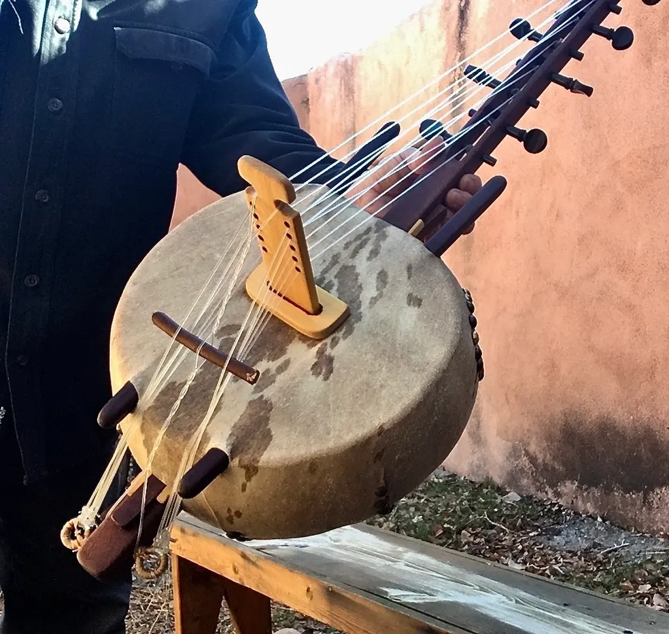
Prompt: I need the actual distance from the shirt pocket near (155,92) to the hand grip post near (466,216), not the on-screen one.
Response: about 45.1 cm

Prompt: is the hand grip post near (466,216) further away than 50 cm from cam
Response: yes

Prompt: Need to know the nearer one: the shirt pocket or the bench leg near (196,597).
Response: the shirt pocket

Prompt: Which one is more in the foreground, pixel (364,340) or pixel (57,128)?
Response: pixel (364,340)

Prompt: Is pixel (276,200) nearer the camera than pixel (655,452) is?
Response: yes

